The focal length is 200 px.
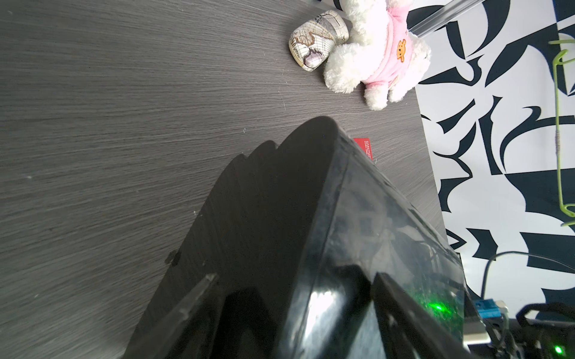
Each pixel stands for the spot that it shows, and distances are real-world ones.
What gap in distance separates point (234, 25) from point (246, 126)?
13.4 cm

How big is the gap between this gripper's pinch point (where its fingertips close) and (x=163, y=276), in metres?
0.164

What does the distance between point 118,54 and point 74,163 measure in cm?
10.5

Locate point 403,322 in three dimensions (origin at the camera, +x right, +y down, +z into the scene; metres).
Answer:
(0.036, 0.046, 0.065)

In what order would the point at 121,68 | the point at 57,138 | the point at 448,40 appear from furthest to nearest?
the point at 448,40, the point at 121,68, the point at 57,138

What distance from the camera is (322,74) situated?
0.378 m

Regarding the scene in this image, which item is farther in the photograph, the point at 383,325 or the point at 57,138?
the point at 57,138

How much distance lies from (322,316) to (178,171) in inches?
7.84

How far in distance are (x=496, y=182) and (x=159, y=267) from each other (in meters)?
0.859

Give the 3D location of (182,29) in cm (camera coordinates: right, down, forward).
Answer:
(-13.0, -15.7, 23.5)

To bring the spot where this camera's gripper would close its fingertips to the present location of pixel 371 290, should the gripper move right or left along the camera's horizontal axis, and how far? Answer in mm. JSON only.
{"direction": "right", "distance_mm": 35}

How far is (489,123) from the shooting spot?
596 mm

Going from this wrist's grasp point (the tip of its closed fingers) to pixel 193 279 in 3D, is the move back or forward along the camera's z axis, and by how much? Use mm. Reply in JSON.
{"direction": "forward", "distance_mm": 21}

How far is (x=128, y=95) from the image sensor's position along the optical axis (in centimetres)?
19.5

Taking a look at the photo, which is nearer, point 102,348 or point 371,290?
point 371,290

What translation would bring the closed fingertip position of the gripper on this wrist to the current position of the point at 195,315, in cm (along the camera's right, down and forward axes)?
(-3.5, -0.3, -2.4)

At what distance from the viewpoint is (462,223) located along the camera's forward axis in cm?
69.9

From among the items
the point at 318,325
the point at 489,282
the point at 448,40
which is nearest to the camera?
the point at 318,325

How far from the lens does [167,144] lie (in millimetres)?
210

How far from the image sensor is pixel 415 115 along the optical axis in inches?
25.18

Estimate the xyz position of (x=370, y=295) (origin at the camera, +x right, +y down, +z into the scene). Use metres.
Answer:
(0.035, 0.051, 0.090)

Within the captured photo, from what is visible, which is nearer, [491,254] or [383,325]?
[383,325]

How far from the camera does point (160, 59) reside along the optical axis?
217 millimetres

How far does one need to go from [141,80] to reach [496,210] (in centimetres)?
91.5

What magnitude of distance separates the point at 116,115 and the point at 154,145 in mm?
38

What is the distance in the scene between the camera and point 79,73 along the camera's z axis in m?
0.176

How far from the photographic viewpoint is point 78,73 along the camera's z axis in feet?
0.576
